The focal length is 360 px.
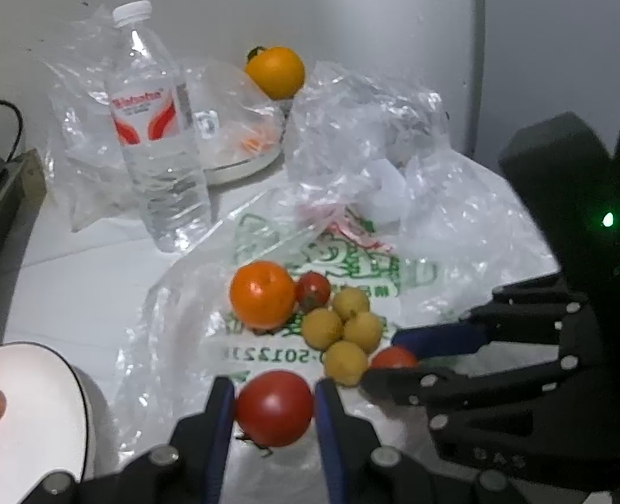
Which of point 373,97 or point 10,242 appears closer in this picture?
point 373,97

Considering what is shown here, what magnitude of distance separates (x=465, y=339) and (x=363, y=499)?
130 millimetres

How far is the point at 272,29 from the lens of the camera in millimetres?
564

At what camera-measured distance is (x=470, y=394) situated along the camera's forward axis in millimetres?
120

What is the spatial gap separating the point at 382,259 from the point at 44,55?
0.60 meters

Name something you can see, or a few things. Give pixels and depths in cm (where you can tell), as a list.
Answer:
- water bottle (157, 156)
- printed plastic bag (421, 285): 26.9 cm
- white plate (34, 449): 14.7 cm
- red tomato (274, 408): 10.7 cm

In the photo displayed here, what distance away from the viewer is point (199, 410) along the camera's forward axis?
0.17 m

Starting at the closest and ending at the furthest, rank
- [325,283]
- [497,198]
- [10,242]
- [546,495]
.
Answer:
[546,495] → [325,283] → [497,198] → [10,242]

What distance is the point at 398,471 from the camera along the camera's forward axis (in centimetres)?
6.8

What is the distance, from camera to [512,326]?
15.9 centimetres

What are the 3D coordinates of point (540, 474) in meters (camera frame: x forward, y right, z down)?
(0.078, 0.074, 0.064)

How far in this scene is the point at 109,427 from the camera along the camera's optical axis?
0.17 meters

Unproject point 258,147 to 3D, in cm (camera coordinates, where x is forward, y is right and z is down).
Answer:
(39.7, -5.7, -12.0)

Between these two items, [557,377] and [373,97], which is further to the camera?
[373,97]

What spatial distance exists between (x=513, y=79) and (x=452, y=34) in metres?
0.32

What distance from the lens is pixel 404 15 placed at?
2.112 feet

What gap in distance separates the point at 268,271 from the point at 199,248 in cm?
5.7

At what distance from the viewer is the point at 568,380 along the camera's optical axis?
0.303 feet
